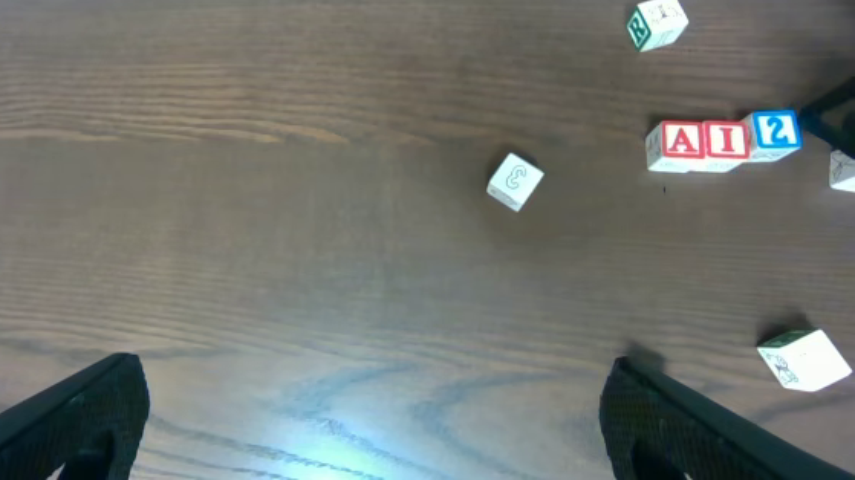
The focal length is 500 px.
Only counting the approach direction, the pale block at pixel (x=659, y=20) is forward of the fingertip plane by 13.7 inches.
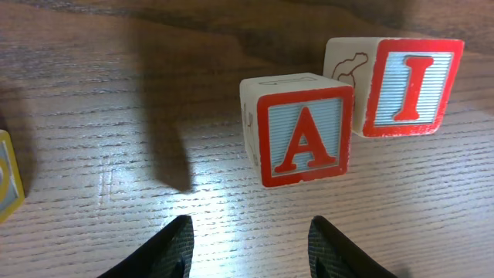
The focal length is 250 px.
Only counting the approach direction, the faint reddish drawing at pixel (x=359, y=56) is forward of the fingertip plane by 0.4 inches.
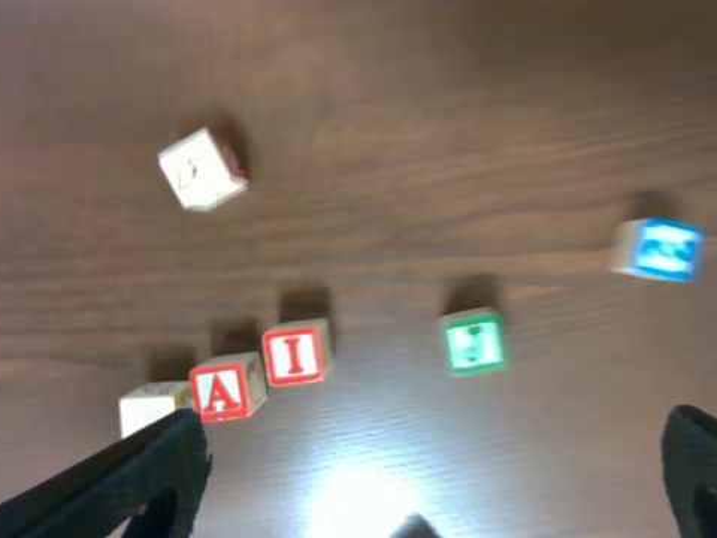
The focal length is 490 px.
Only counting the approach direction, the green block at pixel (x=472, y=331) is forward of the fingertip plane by 6.1 inches.
